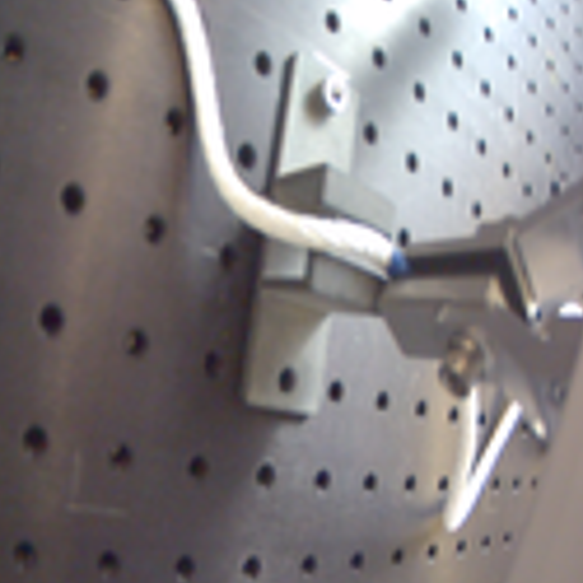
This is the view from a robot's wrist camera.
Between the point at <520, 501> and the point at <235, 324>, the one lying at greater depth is the point at <520, 501>.
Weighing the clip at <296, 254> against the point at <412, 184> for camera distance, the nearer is the clip at <296, 254>.
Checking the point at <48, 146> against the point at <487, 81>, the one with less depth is the point at <48, 146>.
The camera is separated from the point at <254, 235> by 15 cm.
